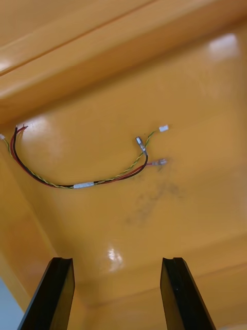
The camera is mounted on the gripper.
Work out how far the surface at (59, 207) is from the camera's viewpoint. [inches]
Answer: 9.6 inches
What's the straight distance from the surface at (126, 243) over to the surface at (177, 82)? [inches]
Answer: 7.6 inches
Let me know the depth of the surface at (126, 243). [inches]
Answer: 9.9 inches
